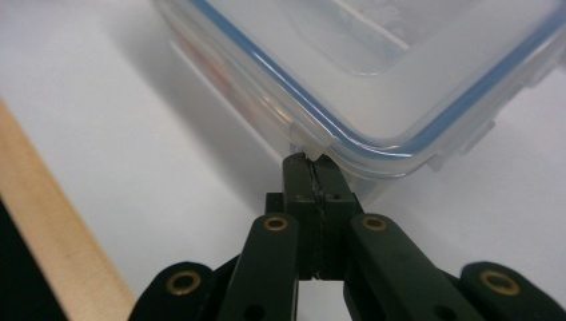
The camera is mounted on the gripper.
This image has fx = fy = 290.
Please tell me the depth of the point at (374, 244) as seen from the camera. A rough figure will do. 6 cm
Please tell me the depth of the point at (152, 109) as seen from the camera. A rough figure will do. 18 cm
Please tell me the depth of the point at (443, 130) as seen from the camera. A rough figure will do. 9 cm
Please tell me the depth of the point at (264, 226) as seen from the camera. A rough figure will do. 7 cm
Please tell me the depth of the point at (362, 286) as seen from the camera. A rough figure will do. 7 cm
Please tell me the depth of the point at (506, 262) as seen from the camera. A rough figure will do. 13 cm
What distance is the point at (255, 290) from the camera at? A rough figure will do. 5 cm
